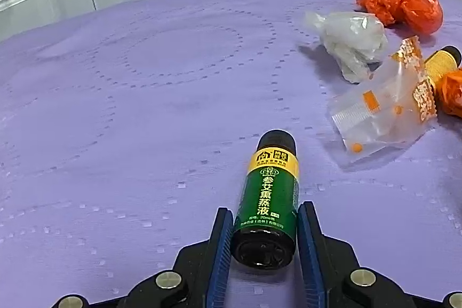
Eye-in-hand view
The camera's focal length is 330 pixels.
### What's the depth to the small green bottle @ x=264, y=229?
10.8 centimeters

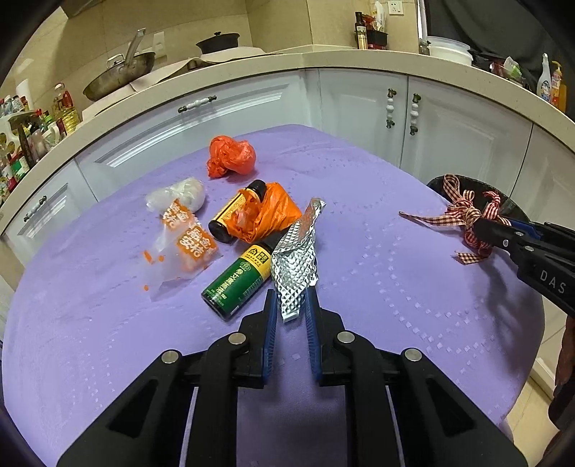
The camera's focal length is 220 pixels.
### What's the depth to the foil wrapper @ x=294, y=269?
13.1 centimeters

